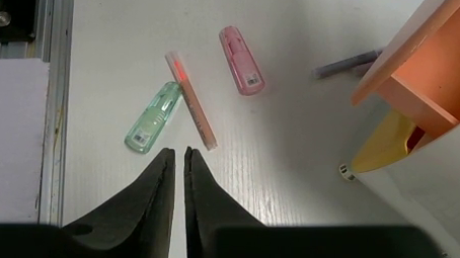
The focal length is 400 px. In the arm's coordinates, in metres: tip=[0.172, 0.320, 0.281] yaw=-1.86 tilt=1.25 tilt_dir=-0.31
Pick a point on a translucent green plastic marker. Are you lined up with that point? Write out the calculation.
Translucent green plastic marker: pixel (143, 134)
Where the gripper would land if lowered vertically: (171, 223)
Offset right in the image: about -0.033 m
Offset up in the image: about 0.089 m
Image right, in the arm's axes = (cos(yaw), sin(yaw)) = (cos(-1.86), sin(-1.86)) = (-0.285, -0.958)
Image up, in the arm's axes = (-sin(yaw), cos(yaw)) = (0.958, -0.285)
Move = offset right * image right + offset up * image up = -0.033 * (-0.285, -0.958) + 0.089 * (0.958, -0.285) = (0.095, 0.006) m
Goal = tip + move = (0.172, 0.320) + (0.095, 0.006) = (0.267, 0.326) m
Length of the move = sqrt(0.095^2 + 0.006^2) = 0.095 m
Lined up (within 0.02 m)? 0.095 >= 0.02, so no
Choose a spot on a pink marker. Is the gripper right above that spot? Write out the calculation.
Pink marker: pixel (244, 70)
Where the gripper would land if lowered vertically: (171, 223)
Offset right in the image: about 0.075 m
Offset up in the image: about 0.164 m
Image right, in the arm's axes = (cos(yaw), sin(yaw)) = (cos(-1.86), sin(-1.86)) = (-0.285, -0.958)
Image up, in the arm's axes = (-sin(yaw), cos(yaw)) = (0.958, -0.285)
Move = offset right * image right + offset up * image up = 0.075 * (-0.285, -0.958) + 0.164 * (0.958, -0.285) = (0.136, -0.119) m
Goal = tip + move = (0.172, 0.320) + (0.136, -0.119) = (0.308, 0.201) m
Length of the move = sqrt(0.136^2 + (-0.119)^2) = 0.181 m
Lined up (within 0.02 m)? 0.181 >= 0.02, so no
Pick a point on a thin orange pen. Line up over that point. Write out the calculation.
Thin orange pen: pixel (172, 57)
Where the gripper would land if lowered vertically: (171, 223)
Offset right in the image: about -0.004 m
Offset up in the image: about 0.182 m
Image right, in the arm's axes = (cos(yaw), sin(yaw)) = (cos(-1.86), sin(-1.86)) = (-0.285, -0.958)
Image up, in the arm's axes = (-sin(yaw), cos(yaw)) = (0.958, -0.285)
Move = offset right * image right + offset up * image up = -0.004 * (-0.285, -0.958) + 0.182 * (0.958, -0.285) = (0.175, -0.048) m
Goal = tip + move = (0.172, 0.320) + (0.175, -0.048) = (0.347, 0.272) m
Length of the move = sqrt(0.175^2 + (-0.048)^2) = 0.181 m
Already lined up (within 0.02 m)? 0.181 >= 0.02, so no
